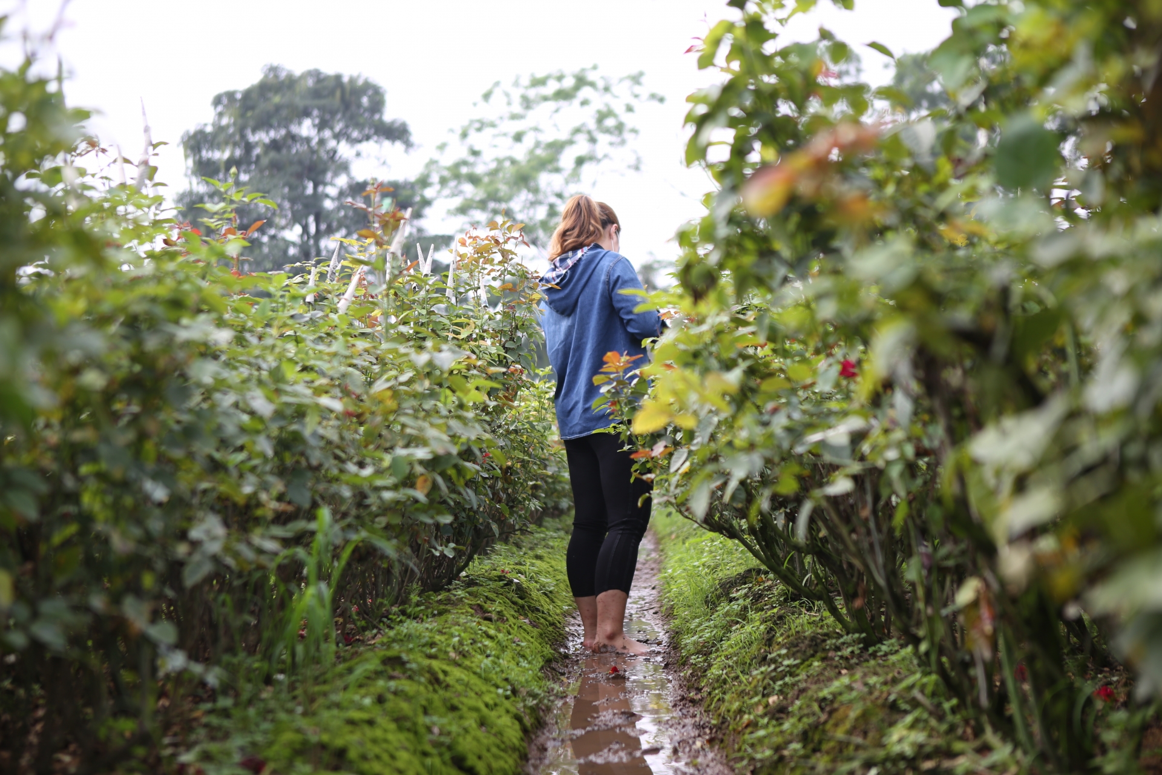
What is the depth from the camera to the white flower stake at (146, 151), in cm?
236.7
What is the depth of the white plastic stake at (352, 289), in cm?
276.4
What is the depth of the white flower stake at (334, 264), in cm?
347.9
